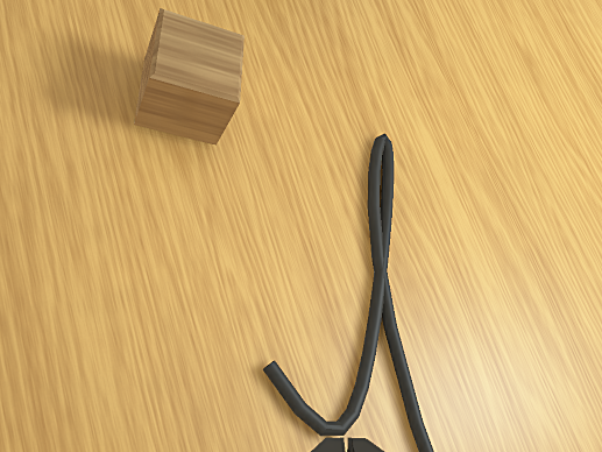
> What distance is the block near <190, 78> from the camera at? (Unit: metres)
approx. 0.219 m
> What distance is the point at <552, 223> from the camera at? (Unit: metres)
approx. 0.321 m
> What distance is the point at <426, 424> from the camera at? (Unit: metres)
approx. 0.238 m
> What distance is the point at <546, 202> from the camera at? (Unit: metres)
approx. 0.326 m
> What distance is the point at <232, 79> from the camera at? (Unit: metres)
approx. 0.226 m
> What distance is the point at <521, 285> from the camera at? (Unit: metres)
approx. 0.292 m
